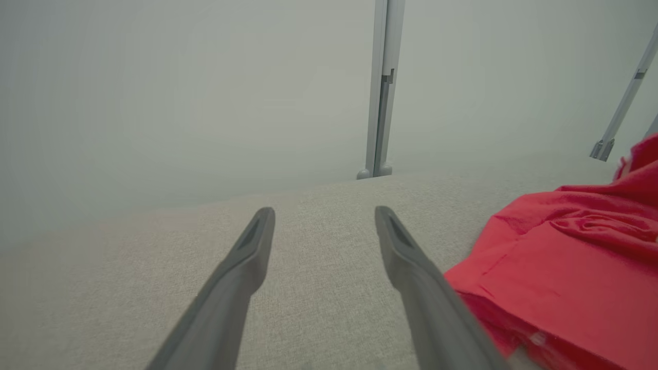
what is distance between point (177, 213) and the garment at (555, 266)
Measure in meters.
0.442 m
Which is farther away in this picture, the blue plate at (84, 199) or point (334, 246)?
No blue plate in view
